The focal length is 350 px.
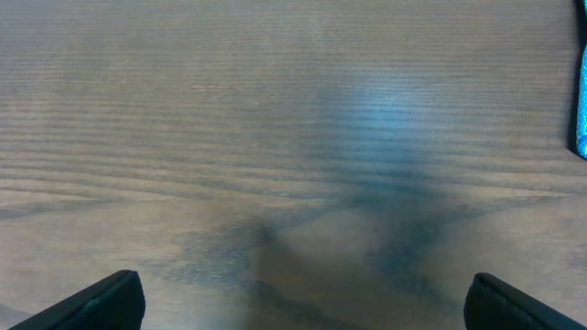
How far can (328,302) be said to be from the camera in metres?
0.172

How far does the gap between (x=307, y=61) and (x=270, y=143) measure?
0.217ft

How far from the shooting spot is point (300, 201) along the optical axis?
19.4 cm

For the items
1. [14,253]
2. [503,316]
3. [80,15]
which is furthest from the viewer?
[80,15]

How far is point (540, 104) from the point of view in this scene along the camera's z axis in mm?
211

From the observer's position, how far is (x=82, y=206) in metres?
0.201

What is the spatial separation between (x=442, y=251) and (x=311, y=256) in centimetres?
6.7

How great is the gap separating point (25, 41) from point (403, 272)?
303 mm

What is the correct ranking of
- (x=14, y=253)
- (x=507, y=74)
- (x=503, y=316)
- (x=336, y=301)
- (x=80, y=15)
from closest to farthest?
(x=503, y=316) < (x=336, y=301) < (x=14, y=253) < (x=507, y=74) < (x=80, y=15)

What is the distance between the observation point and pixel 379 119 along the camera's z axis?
21.3 centimetres

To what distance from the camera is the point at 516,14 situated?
0.800 feet

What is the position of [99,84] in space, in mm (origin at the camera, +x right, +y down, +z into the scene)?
(-131, -54, 238)

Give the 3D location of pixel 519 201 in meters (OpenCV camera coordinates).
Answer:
(0.122, 0.020, 0.186)

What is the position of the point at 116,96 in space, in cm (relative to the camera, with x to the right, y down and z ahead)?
(-11.7, -4.5, 23.2)

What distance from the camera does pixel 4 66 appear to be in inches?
9.84

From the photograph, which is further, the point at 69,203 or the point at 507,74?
the point at 507,74

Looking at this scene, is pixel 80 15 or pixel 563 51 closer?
pixel 563 51

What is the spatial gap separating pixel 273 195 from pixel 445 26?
0.170 meters

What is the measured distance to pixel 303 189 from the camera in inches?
7.76

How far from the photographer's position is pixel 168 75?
238 mm

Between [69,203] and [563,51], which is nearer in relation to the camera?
[69,203]

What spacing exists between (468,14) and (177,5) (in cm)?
21.4

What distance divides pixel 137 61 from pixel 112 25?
0.144 ft
